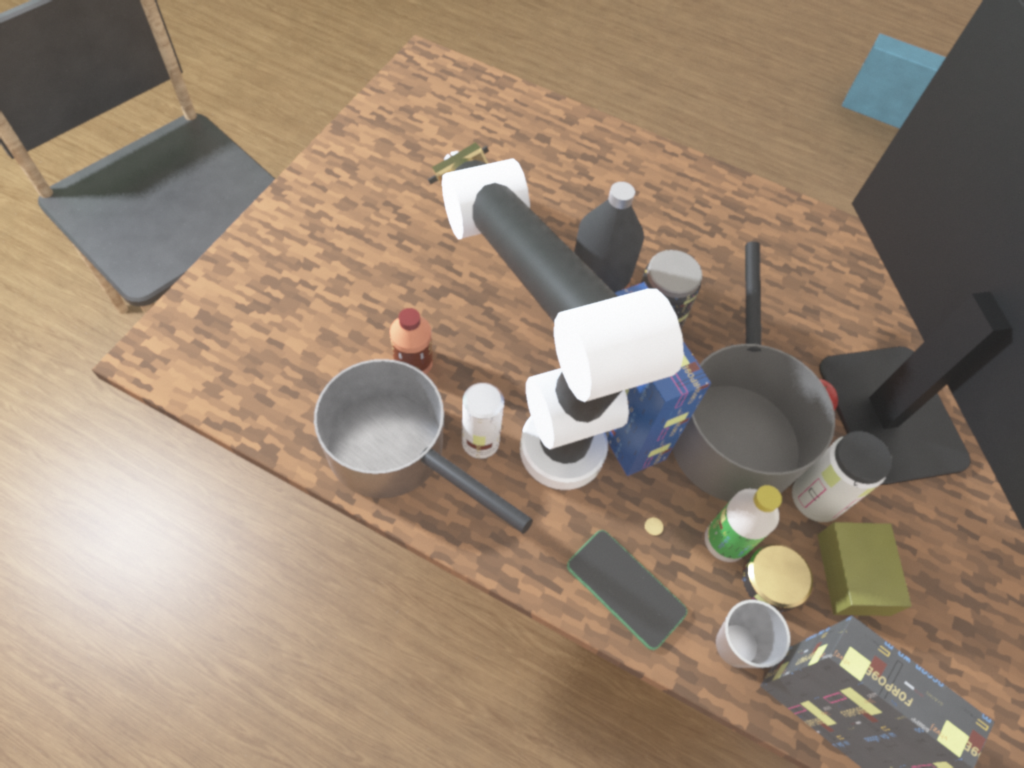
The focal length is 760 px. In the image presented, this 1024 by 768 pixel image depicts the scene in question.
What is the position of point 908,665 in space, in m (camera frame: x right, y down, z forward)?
(0.409, 0.291, 0.789)

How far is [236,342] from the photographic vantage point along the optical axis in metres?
1.16

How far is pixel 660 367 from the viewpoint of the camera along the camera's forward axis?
0.77 m

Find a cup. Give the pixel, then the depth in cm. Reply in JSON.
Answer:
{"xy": [753, 636], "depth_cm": 99.3}

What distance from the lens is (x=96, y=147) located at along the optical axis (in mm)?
2424

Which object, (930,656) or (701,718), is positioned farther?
(701,718)

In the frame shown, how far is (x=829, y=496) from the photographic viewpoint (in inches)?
39.78

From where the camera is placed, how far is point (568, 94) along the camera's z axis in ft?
8.81

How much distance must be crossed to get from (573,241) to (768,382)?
15.84 inches

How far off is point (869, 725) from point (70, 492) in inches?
70.93

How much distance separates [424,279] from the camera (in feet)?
4.08

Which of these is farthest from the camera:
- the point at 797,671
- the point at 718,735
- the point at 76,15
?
the point at 718,735

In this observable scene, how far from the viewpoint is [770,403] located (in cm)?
116.7

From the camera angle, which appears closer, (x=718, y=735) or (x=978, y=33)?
(x=978, y=33)

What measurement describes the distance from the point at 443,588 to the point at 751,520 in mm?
1039

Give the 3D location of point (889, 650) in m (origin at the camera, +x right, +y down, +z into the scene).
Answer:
(0.393, 0.277, 0.795)

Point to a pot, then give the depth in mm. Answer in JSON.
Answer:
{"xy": [754, 412], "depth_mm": 1157}

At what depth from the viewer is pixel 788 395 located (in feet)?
3.70

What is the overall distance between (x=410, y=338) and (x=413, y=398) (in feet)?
0.33
